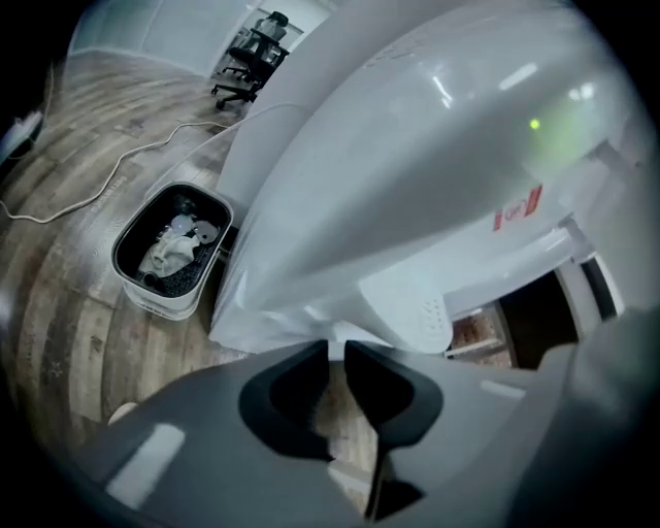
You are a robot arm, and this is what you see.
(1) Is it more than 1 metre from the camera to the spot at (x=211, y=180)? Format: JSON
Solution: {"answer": false}
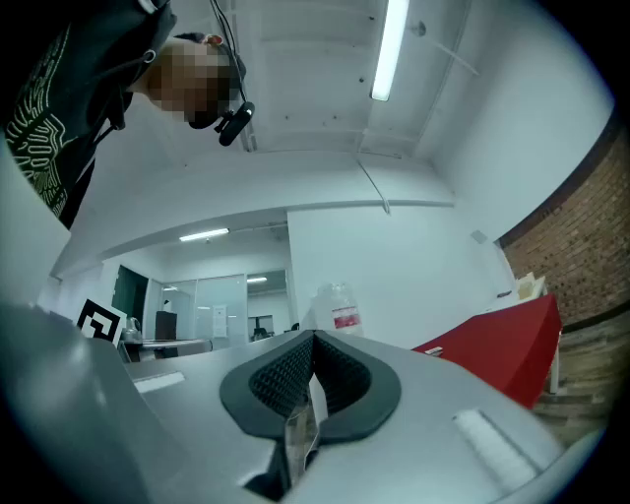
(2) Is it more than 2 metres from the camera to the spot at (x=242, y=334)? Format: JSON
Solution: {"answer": true}
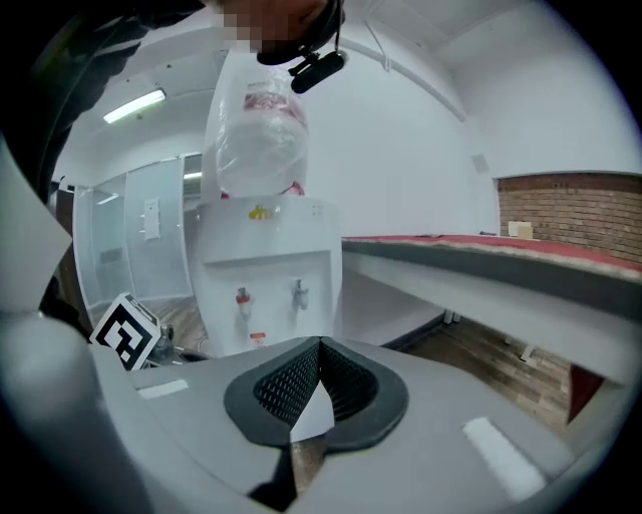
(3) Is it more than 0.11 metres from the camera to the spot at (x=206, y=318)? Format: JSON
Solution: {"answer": true}
